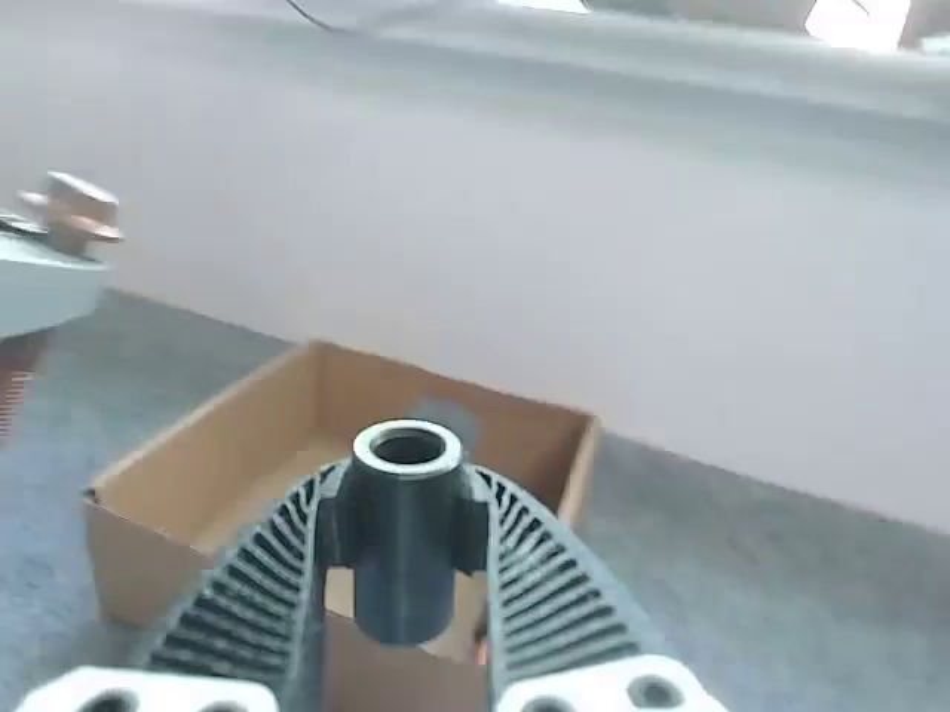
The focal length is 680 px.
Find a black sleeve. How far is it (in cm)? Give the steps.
Pixel: (404, 519)
Opposite edges: (408, 420), (408, 644)
Span in pixels = 644 - 420 = 224 px
Physical span ≈ 3.8 cm
Depth = focal length × physical span / span in pixels = 680 × 3.8 / 224 = 11.5 cm
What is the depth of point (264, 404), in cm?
36.7
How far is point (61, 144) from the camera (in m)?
0.604
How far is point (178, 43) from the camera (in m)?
0.518
